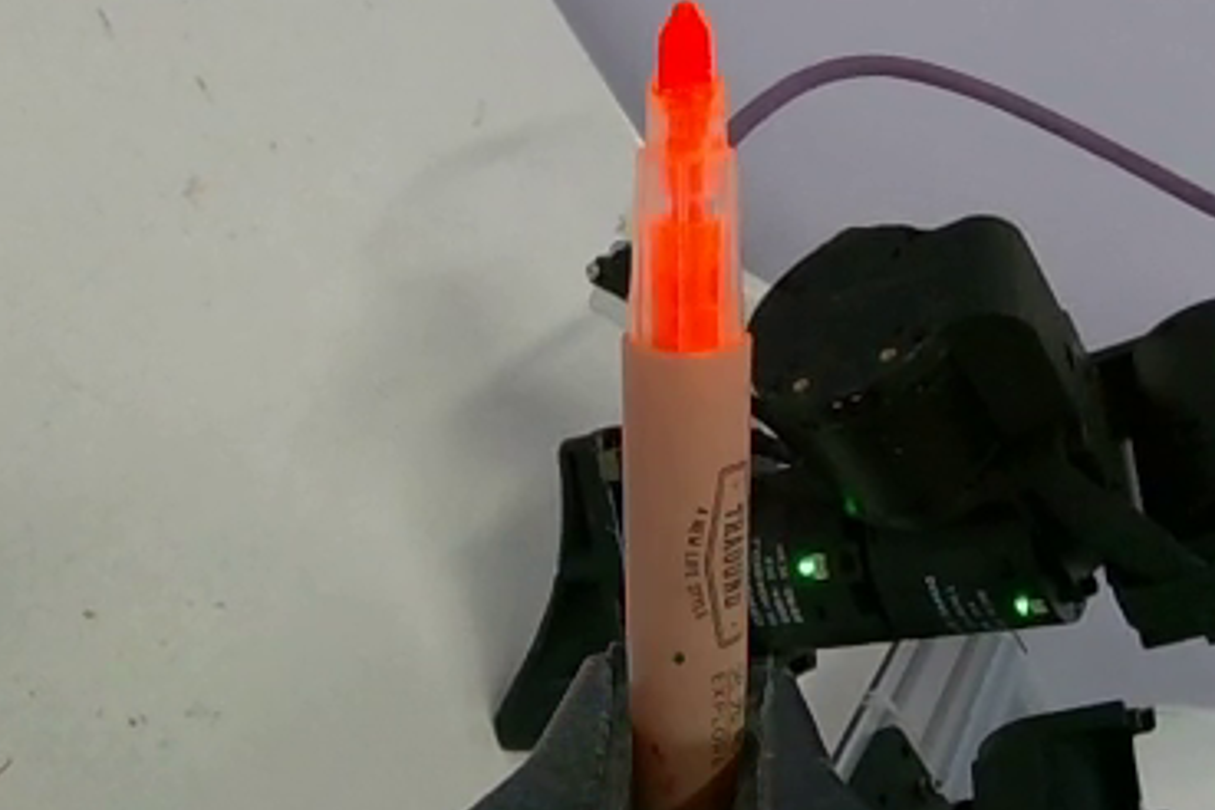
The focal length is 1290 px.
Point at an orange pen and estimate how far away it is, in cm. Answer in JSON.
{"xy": [686, 347], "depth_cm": 10.4}
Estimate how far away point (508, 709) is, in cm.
44.1
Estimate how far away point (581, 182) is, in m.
0.635
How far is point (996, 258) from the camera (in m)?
0.294
